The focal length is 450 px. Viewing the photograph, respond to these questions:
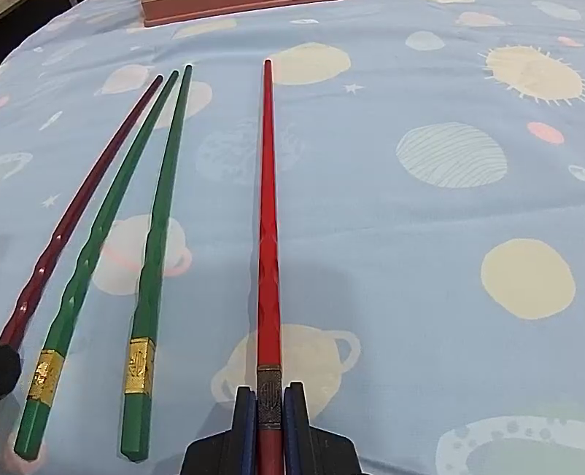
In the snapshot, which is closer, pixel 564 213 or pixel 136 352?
pixel 136 352

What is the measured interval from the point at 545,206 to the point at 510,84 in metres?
0.098

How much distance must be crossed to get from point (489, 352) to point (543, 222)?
0.210 feet

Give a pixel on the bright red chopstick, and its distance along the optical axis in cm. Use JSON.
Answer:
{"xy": [268, 239], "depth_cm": 16.4}

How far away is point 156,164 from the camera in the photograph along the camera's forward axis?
211mm

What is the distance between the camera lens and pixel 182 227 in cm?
17.8

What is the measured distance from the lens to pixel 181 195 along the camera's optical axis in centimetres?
19.1

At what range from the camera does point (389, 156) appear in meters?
0.192

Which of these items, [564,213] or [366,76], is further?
[366,76]

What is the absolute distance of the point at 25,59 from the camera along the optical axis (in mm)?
390

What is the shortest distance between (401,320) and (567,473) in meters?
0.071

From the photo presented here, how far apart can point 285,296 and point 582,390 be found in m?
0.102

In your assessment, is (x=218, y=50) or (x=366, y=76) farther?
(x=218, y=50)

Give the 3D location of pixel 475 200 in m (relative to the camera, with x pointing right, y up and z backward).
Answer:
(0.072, 0.016, -0.168)

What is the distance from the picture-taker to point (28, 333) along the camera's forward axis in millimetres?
152

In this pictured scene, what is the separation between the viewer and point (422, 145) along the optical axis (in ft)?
0.638

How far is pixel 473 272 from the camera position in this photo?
0.479ft

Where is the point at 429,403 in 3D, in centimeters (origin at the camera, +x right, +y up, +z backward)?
(4.0, -4.6, -11.8)
